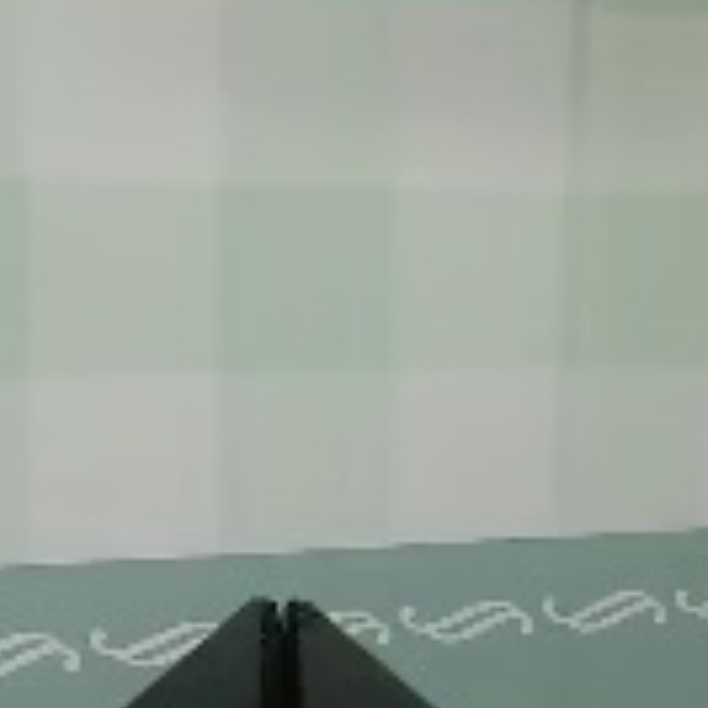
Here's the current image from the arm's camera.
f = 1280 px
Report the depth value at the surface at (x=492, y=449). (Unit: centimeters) Maybe 28.9 centimeters.
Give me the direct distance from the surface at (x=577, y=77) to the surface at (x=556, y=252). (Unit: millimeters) Best guess: 39 millimeters.
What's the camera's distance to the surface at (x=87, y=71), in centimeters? I'd say 25.8 centimeters.
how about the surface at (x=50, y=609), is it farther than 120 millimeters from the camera Yes.
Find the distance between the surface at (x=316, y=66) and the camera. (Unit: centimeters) The camera is 27.2 centimeters from the surface at (x=316, y=66).
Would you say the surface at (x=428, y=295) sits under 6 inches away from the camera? No.
